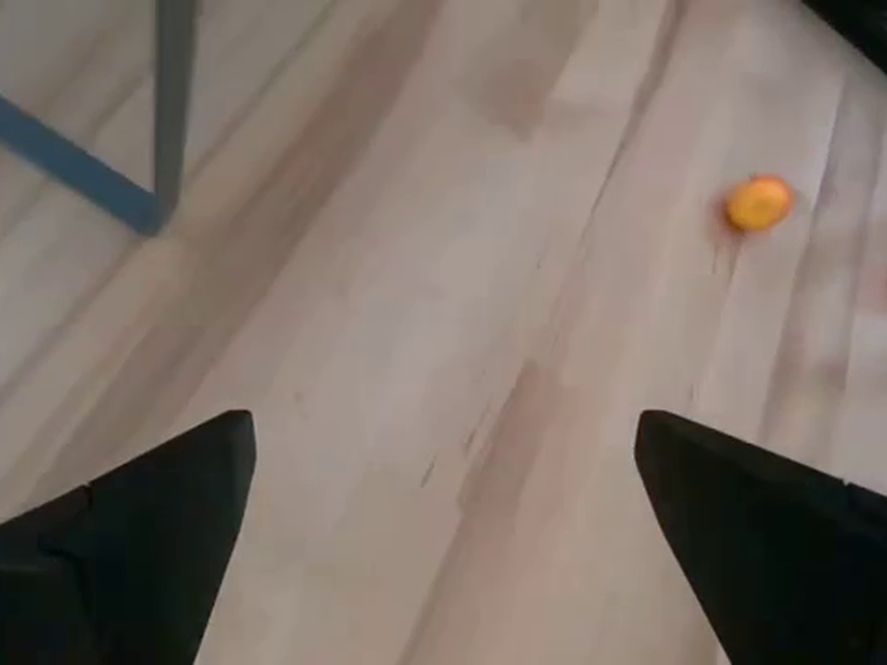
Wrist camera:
Should the end effector go left or right so it's aligned with the small orange fruit seen at (x=758, y=204)?
A: right B: left
A
From this vantage point, how far off is the small orange fruit seen at (x=758, y=204)?
A: 66 millimetres B: 191 millimetres C: 113 millimetres D: 323 millimetres
D
In the end effector's frame, where vertically is the small orange fruit seen at (x=758, y=204) compared with the gripper's line of pointing in mm?
up 14 millimetres
